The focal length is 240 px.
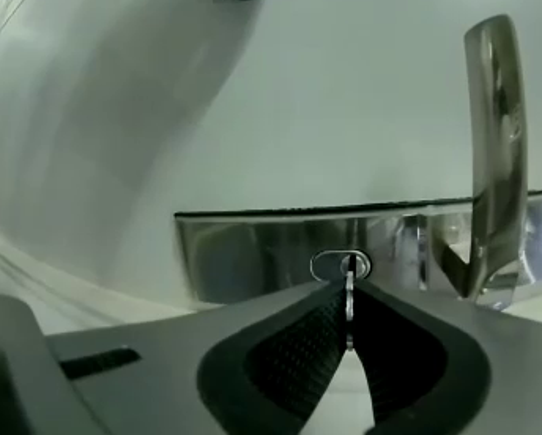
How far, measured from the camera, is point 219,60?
15.8 cm

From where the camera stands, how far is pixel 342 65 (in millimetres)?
129

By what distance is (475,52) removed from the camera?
0.186ft

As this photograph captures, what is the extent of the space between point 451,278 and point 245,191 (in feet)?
0.476

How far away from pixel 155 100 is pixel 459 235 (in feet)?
0.810

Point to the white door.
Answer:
[317, 40]

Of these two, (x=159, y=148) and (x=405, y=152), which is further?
(x=159, y=148)

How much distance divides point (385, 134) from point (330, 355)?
0.125 meters

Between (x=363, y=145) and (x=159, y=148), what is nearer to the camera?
(x=363, y=145)

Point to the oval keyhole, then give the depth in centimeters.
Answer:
(339, 267), 15.0 centimeters

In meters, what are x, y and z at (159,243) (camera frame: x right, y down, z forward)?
(-0.093, 0.023, 0.207)

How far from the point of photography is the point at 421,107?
117 millimetres

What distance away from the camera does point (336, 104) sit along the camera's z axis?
13.7cm

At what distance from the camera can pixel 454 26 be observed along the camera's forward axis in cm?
9.3

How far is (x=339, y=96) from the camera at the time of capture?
0.135 m

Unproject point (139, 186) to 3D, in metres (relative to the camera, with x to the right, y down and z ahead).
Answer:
(-0.114, -0.022, 0.205)

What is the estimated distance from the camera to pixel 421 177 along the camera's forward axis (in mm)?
127

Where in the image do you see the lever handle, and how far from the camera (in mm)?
(497, 136), 58 mm

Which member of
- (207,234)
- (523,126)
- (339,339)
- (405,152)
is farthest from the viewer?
(207,234)

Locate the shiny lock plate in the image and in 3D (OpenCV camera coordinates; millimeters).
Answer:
(248, 254), at (-16, 26, 174)

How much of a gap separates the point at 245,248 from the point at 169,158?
92 millimetres
